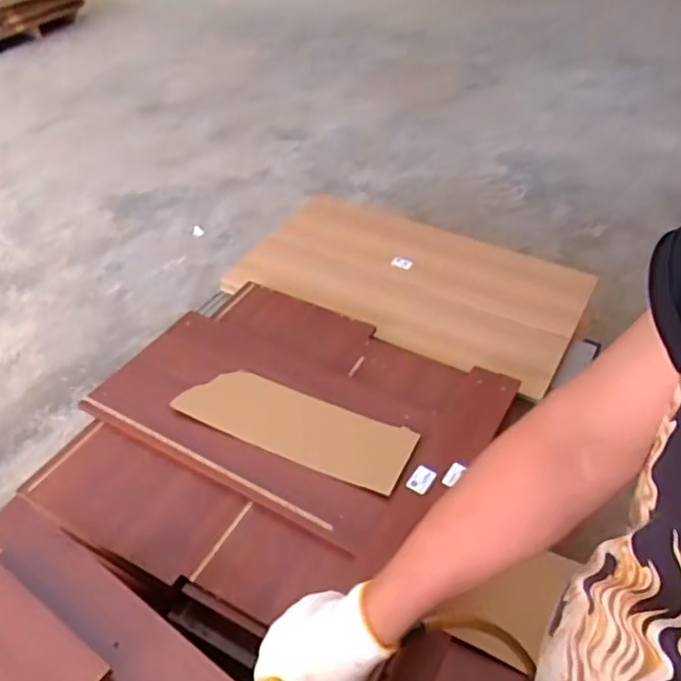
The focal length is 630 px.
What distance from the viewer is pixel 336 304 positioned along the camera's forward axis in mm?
1645

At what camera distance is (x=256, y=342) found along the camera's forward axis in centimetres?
149.7

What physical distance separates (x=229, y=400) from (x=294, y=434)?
174 mm

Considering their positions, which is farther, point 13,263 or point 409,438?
point 13,263

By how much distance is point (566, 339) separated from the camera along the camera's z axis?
62.61 inches

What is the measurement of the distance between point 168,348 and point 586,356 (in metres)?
1.042

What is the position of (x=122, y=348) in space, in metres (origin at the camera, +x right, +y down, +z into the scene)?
(-0.689, 0.026, 1.974)

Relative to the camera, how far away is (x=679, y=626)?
0.321m

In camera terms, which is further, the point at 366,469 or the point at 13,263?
the point at 13,263

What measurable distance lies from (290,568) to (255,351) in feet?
1.798

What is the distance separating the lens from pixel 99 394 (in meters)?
1.409

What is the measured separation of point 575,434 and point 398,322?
1.175 metres

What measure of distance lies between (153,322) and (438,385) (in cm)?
103.6

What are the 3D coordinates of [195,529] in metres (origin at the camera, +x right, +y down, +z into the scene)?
(-0.273, 0.356, 1.177)

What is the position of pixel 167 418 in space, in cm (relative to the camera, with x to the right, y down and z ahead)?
(-37.3, 16.7, 134.7)

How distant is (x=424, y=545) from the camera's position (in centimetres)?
50.7

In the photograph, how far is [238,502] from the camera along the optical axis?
3.993 feet

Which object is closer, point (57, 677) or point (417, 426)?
point (57, 677)

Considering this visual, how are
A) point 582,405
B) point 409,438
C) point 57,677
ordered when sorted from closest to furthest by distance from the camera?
1. point 582,405
2. point 57,677
3. point 409,438

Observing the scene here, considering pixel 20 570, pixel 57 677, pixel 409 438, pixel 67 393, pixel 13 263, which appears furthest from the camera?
pixel 13 263

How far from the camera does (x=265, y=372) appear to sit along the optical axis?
1455 millimetres

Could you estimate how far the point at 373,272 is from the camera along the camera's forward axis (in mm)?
1803

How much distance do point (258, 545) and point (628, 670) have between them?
2.817ft
